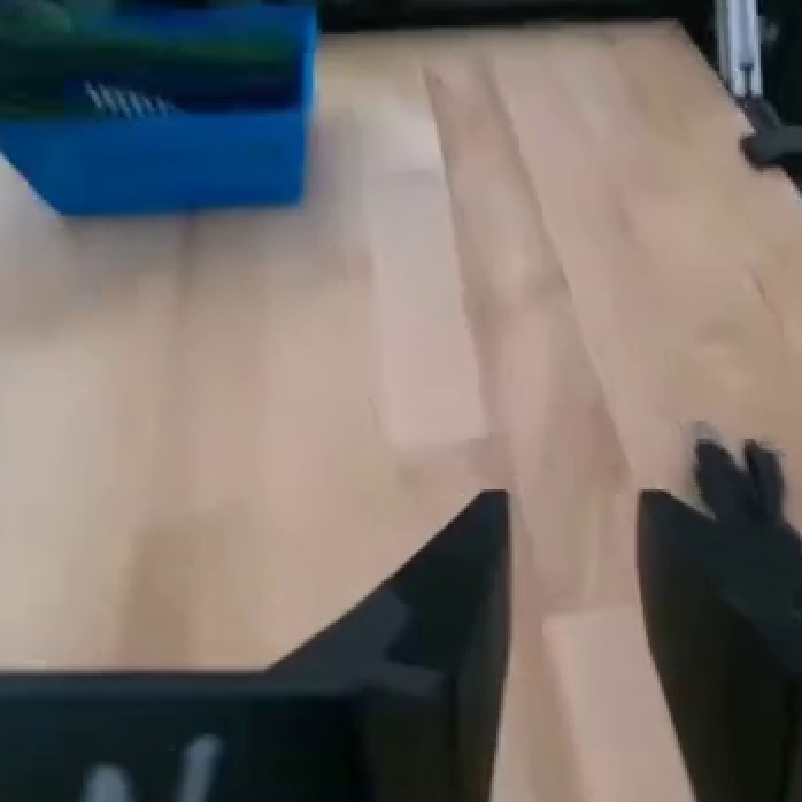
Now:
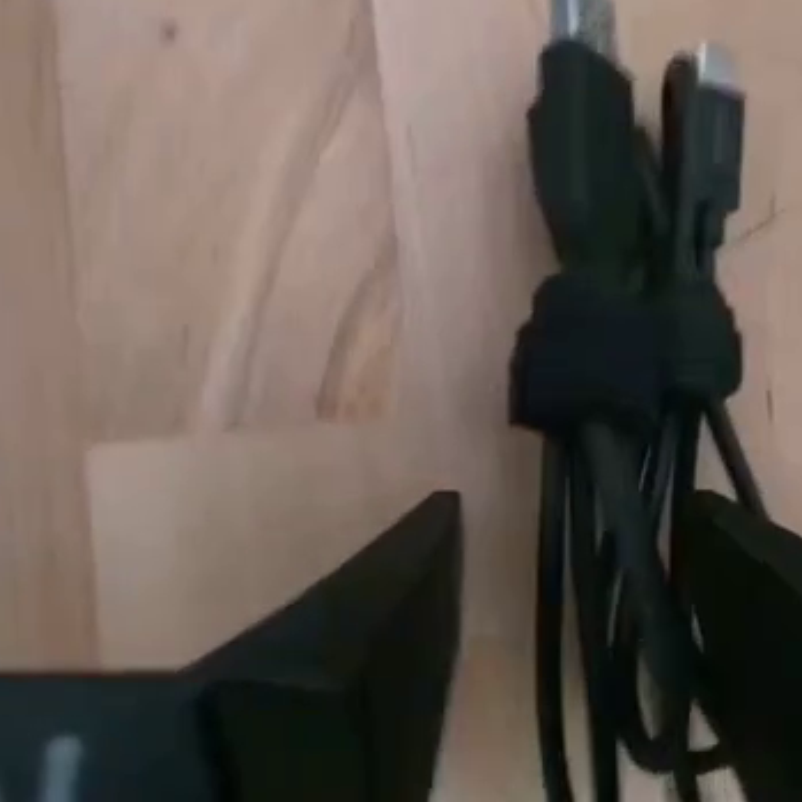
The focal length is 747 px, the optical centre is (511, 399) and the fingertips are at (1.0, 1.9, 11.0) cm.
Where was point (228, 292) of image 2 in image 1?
[588, 553]
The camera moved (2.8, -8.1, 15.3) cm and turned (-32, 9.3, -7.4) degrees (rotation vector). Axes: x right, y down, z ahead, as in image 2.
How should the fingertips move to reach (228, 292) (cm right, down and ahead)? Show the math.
Same point in image 1: (588, 553)
Lens distortion: small
Corrected for the turn = (588, 553) rotated by (32, -9.3, 7.4) degrees = (471, 123)
Disparity in x = 471 - 228 = 243 px
Pixels from centre = 471 - 511 = -40 px
Depth = (focal length * move right - pixels from centre * move ahead) / disparity = (747 * 2.8 - (-40) * 15.3) / 243 = (2091.6 - (-612)) / 243 = 2703.6 / 243 = 11.1 cm
Right of the camera = (x - centre x) * depth / focal length = (228 - 511) * 11.1 / 747 = -4.2 cm
Down from the camera = (y - centre y) * depth / focal length = (292 - 399) * 11.1 / 747 = -1.6 cm
Offset = (right, down, depth) - fingertips = (-4.2, -1.6, 11.1) - (1.0, 1.9, 11.0) = (-5.2, -3.5, 0.1) cm
Between the fingers? no
